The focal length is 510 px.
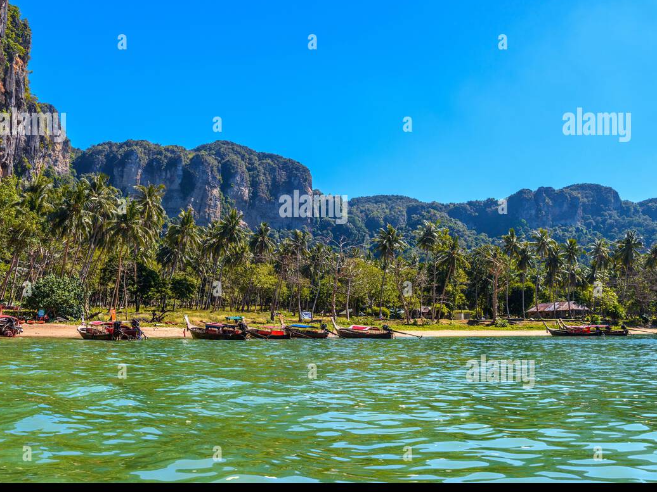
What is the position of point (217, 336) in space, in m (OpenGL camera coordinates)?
(-12.39, -10.11, -56.63)

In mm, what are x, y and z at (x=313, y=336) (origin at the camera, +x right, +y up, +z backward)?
(-1862, -11061, -62318)

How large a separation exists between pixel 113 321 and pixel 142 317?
16878 mm

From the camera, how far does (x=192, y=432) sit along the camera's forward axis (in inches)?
524

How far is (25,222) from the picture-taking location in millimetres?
56192

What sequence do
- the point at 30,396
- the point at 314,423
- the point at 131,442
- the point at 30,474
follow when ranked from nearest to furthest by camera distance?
the point at 30,474 → the point at 131,442 → the point at 314,423 → the point at 30,396

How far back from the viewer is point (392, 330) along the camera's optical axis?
68017 mm

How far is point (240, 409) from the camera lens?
16.8 metres

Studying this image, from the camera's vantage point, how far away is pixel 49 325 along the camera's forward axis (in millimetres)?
53658

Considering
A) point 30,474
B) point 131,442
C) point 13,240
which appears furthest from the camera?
point 13,240

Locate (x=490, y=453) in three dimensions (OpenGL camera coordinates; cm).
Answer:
(358, -461, -1148)

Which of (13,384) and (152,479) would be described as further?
(13,384)

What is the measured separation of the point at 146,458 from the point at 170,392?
9679 millimetres

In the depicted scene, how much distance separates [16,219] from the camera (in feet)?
183

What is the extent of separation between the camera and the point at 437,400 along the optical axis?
19.1m

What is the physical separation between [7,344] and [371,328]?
1612 inches

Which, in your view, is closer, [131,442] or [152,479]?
[152,479]

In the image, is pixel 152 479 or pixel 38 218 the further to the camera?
pixel 38 218

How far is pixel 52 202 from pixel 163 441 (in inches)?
2967

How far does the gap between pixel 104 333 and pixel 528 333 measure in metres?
60.2

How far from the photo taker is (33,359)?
2928cm

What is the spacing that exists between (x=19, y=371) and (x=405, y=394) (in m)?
18.2

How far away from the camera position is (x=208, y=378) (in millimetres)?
24273
